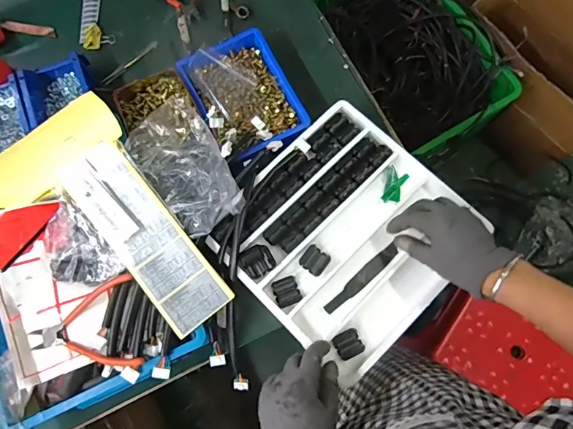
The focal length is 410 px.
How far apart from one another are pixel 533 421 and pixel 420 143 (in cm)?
102.2

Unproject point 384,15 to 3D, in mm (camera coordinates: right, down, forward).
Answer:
(284, -574, 1176)

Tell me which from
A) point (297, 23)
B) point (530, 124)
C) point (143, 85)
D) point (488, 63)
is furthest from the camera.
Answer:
point (530, 124)

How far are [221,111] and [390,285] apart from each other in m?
0.360

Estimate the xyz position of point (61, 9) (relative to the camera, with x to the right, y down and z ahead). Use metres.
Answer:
(-0.421, -0.383, 0.761)

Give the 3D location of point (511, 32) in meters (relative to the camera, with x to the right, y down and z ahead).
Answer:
(0.789, -0.638, 1.426)

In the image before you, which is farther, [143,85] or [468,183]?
[468,183]

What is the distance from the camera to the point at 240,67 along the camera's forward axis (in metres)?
0.659

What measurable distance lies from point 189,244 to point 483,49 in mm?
1017

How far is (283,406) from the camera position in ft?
1.437

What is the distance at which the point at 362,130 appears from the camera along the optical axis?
613 mm

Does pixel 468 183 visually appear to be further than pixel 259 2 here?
Yes

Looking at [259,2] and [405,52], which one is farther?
[405,52]

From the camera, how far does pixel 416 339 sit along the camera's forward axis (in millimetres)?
1004

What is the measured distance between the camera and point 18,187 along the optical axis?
60.2 cm

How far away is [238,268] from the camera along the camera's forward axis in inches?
22.02

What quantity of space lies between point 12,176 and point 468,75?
112.5 centimetres

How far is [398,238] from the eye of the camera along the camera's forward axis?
53.2 cm

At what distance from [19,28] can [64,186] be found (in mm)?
423

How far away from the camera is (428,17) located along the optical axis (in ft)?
3.759

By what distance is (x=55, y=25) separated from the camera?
0.755m

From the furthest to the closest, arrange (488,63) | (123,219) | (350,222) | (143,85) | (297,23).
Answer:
(488,63) → (297,23) → (143,85) → (350,222) → (123,219)

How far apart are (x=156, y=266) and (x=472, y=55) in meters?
1.052
